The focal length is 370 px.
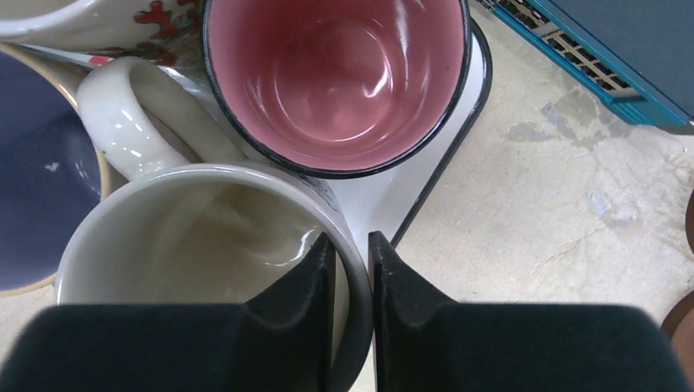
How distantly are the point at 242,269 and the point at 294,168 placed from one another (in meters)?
0.078

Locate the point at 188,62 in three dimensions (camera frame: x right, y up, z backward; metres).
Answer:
(-0.076, 0.064, -0.179)

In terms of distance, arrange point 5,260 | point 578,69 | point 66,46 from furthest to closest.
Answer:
1. point 578,69
2. point 5,260
3. point 66,46

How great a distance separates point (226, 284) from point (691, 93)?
27.2 cm

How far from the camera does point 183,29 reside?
14.1cm

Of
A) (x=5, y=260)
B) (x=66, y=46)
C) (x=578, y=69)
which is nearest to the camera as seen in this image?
(x=66, y=46)

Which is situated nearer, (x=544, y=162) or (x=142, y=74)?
(x=142, y=74)

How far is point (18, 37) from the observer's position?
0.097 meters

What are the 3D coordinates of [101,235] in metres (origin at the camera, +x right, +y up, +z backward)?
(-0.075, -0.012, -0.115)

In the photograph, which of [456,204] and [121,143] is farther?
[456,204]

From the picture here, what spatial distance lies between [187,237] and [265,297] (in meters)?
0.083

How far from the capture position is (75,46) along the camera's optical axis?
112 millimetres

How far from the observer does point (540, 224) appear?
0.261m

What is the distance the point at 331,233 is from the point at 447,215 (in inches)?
6.45

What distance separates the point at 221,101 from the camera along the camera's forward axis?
117 mm

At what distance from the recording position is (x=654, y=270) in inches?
10.71

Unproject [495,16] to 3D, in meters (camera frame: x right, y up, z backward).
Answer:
(0.094, 0.114, -0.232)

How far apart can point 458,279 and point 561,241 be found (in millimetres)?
80

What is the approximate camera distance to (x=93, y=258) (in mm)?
118

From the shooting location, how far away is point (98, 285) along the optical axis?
0.402 ft

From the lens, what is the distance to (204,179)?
4.27 inches

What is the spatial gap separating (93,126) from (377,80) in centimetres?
15.2

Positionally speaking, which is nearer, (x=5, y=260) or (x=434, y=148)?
(x=5, y=260)
